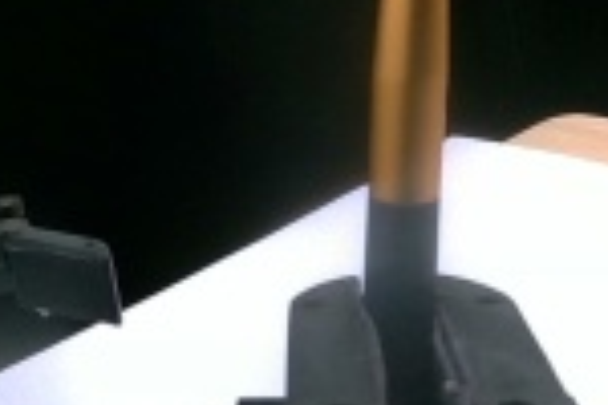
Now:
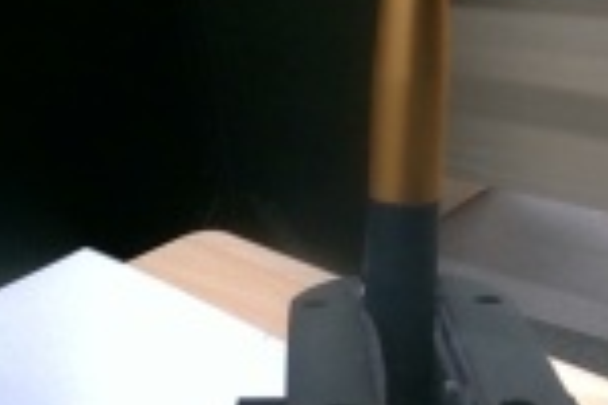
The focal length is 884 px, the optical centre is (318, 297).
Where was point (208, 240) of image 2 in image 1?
[564, 123]
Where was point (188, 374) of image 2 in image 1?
[598, 220]
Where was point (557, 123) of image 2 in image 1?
out of view
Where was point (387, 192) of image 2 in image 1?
on the gripper
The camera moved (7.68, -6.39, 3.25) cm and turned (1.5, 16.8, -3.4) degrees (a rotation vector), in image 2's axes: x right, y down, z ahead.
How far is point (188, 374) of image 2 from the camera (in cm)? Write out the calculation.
Match in image 1: (598, 220)
Lens distortion: small
With the camera's turn undone = (598, 220) rotated by (-1.5, -16.8, 3.4) degrees = (333, 255)
Parallax in x = 333 - 188 = 145 px
Pixels from centre = 333 - 318 = 15 px
Depth = (focal length * move right - pixels from centre * move ahead) / parallax = (884 * 7.68 - 15 * 3.25) / 145 = (6789.12 - 48.75) / 145 = 6740.37 / 145 = 46.5 cm
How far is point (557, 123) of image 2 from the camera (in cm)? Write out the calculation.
Match in image 1: out of view, so can't triangulate
Depth ≈ 153.3 cm
